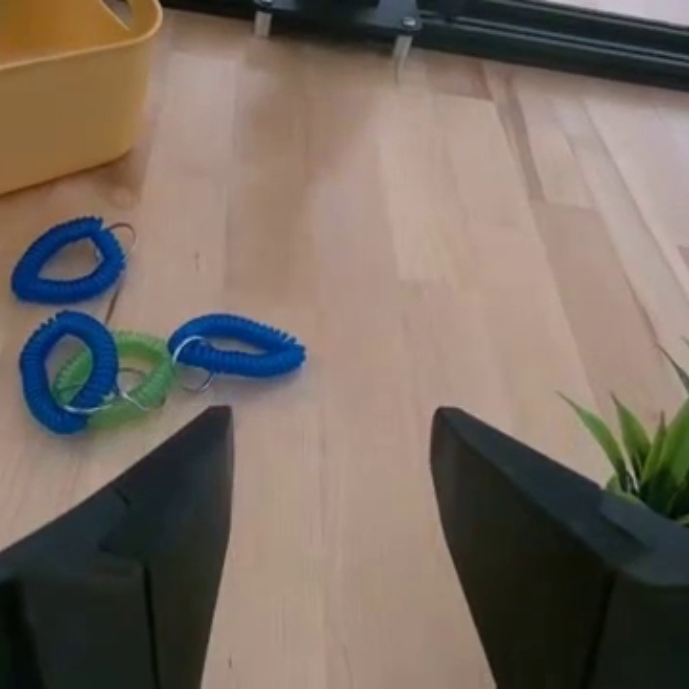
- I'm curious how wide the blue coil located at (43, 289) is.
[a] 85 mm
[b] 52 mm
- b
